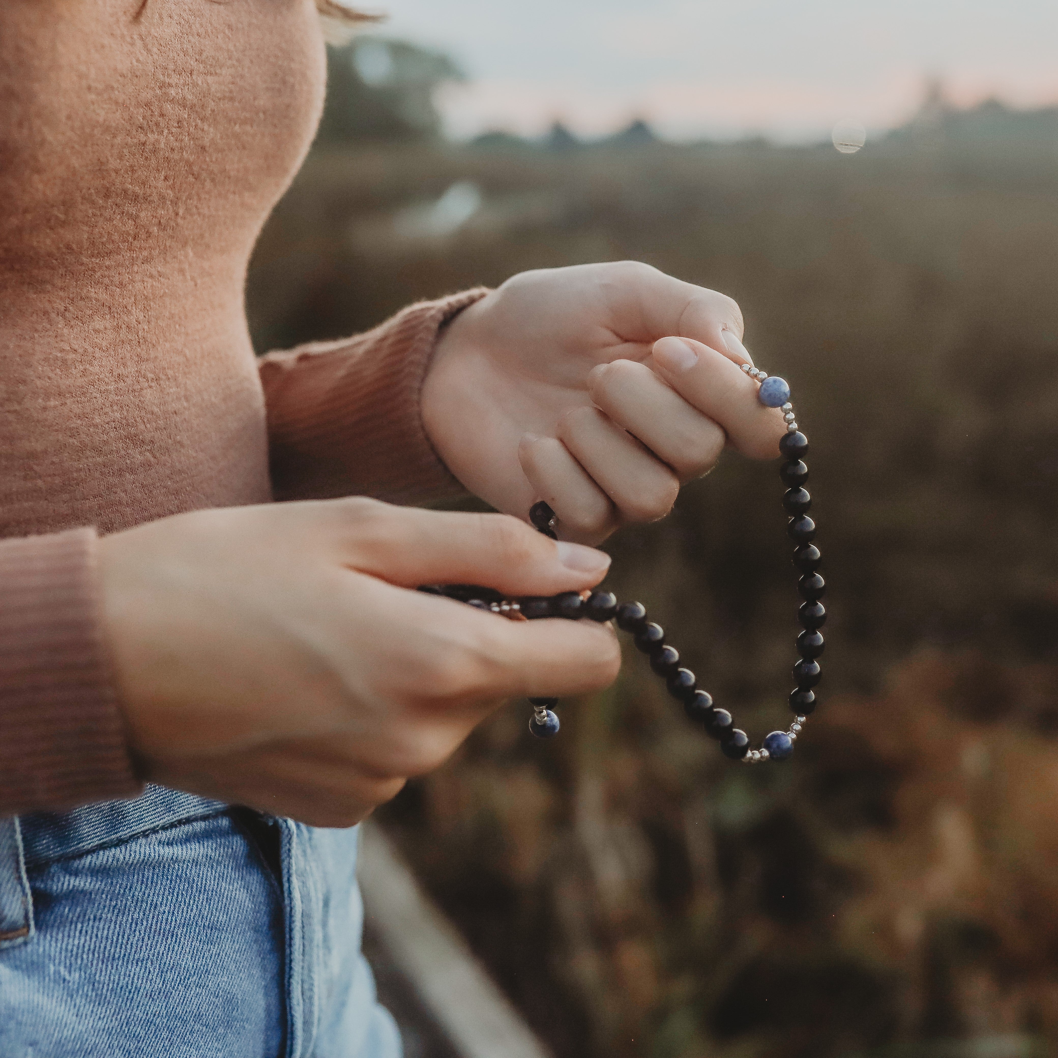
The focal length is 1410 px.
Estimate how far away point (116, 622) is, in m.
0.277
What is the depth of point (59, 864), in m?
0.320
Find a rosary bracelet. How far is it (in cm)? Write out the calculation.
Location: (655, 631)
Endpoints: (531, 701), (820, 554)
Size in the image = √((820 - 531)² + (701 - 554)²) = 324 px
Physical size ≈ 8.5 cm
Distance from the camera = focal length · physical size / size in the image = 1410 · 8.5 / 324 = 37.0 cm
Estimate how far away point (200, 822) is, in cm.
34.5
